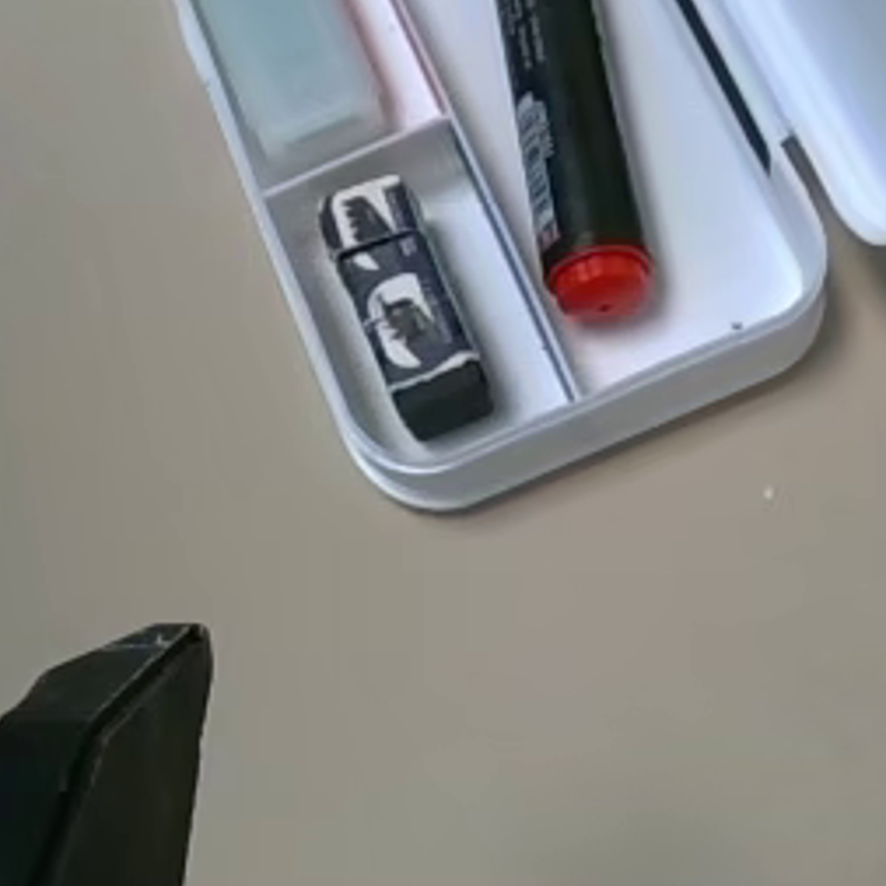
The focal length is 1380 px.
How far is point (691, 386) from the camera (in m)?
0.23
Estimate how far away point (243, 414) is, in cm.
24.6
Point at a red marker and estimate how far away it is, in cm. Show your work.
Location: (586, 225)
Endpoints: (505, 45), (598, 26)
Apparent size = √((598 - 505)² + (45 - 26)²) = 95 px
Physical size ≈ 1.7 cm
Depth = focal length × physical size / apparent size = 1380 × 1.7 / 95 = 24.7 cm
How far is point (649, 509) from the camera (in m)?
0.23
